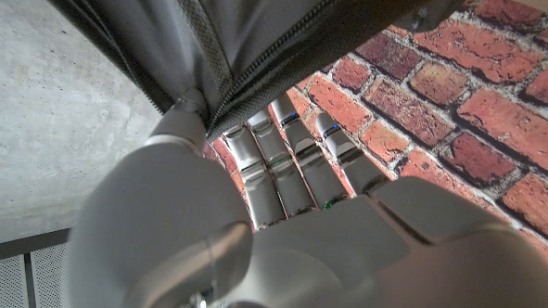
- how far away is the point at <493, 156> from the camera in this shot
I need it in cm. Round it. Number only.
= 35
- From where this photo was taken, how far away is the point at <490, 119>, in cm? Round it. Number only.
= 35
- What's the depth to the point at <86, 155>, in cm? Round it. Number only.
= 97
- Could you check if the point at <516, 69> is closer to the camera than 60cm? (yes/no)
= yes
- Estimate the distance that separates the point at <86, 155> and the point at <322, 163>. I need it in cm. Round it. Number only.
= 124
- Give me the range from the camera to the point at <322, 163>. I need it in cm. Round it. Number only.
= 12
